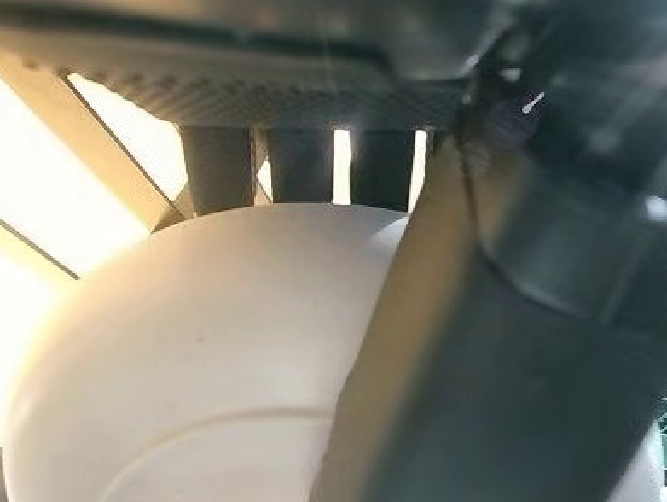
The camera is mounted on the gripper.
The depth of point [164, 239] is 3 in.
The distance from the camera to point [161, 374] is 3 in.
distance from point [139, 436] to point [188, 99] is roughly 2 in
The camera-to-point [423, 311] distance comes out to 2 in.
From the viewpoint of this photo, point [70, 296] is 3 in away.
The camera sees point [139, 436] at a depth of 3 in.
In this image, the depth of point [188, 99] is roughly 3 in.
